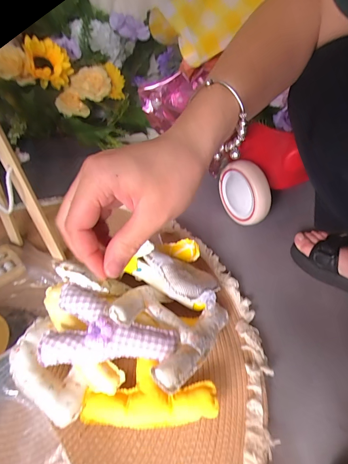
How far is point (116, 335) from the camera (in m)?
0.413
